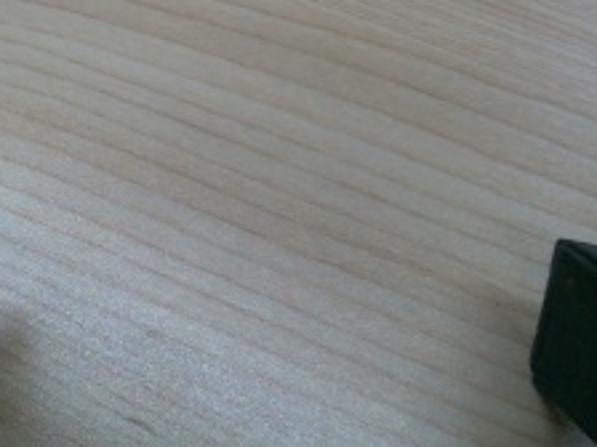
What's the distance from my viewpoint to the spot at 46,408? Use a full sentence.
The z-distance from the camera to the spot at 46,408 is 0.088 m.
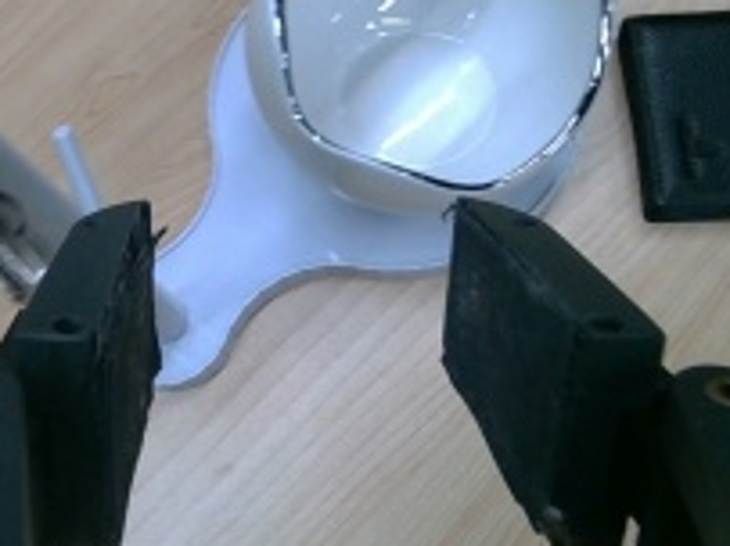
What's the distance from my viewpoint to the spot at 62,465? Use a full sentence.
The z-distance from the camera to the spot at 62,465 is 0.074 m.
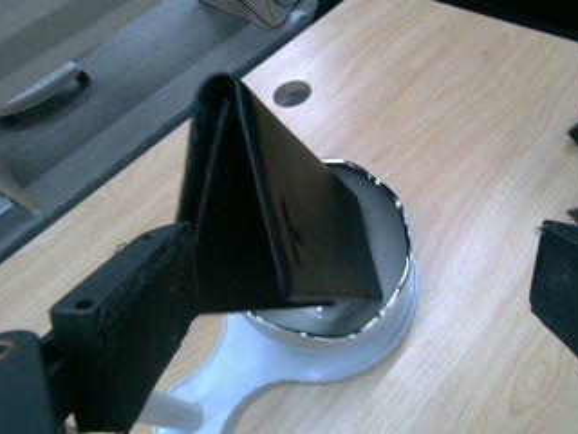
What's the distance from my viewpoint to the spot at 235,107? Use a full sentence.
The z-distance from the camera to the spot at 235,107 is 0.156 m.
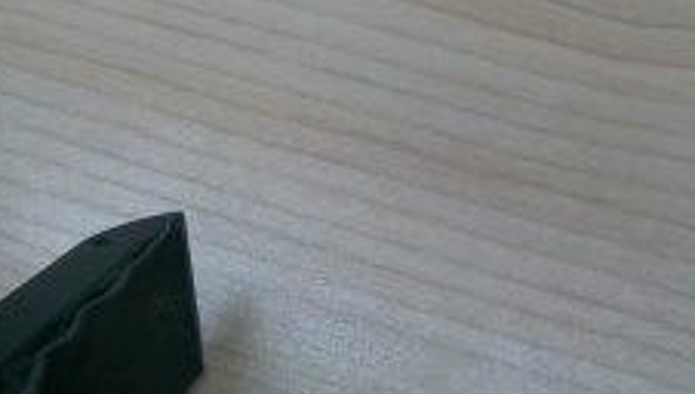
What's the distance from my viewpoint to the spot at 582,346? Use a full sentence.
The z-distance from the camera to the spot at 582,346 is 0.092 m.
